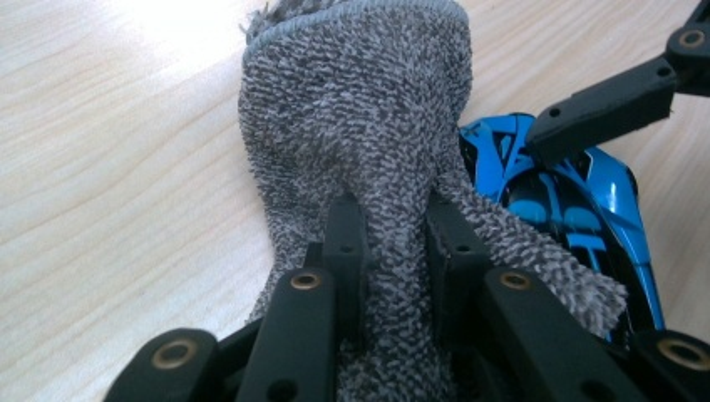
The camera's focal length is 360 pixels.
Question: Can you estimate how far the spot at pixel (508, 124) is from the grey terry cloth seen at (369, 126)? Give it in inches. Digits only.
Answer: 2.8

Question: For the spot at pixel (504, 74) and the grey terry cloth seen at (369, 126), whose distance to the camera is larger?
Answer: spot at pixel (504, 74)

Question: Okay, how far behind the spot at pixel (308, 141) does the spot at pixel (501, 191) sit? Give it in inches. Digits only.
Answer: 1.1

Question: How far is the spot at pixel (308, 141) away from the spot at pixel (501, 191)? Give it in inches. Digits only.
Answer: 2.7

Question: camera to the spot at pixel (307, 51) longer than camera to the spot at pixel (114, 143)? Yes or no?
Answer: no

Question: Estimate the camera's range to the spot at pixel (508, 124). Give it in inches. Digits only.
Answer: 5.2

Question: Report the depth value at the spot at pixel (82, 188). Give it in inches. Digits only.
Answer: 5.0

